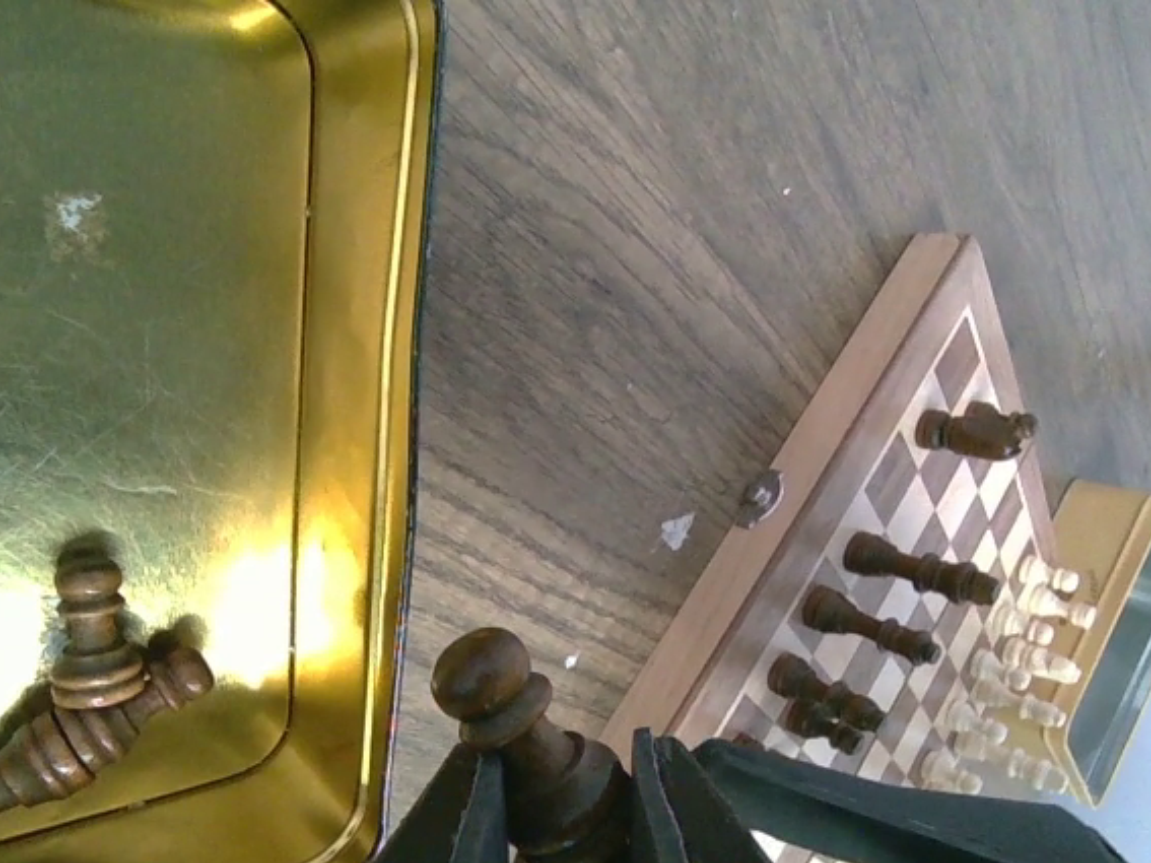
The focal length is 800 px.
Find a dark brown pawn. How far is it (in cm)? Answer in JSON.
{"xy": [869, 557], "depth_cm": 30.9}
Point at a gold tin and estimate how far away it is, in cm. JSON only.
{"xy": [165, 193], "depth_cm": 15.1}
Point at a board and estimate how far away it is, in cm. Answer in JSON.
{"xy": [928, 346], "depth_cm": 31.7}
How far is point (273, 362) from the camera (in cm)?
17.2
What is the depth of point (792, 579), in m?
0.29
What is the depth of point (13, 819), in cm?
15.8
